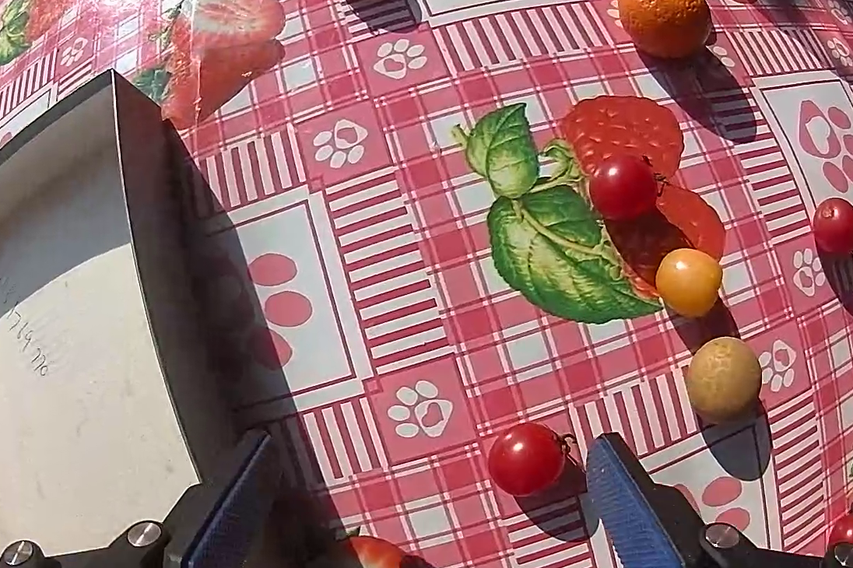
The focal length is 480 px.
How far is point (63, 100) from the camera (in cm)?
12.6
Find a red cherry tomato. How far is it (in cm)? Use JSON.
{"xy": [527, 457], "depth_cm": 12.9}
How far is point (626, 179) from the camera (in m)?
0.14
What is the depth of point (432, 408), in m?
0.15
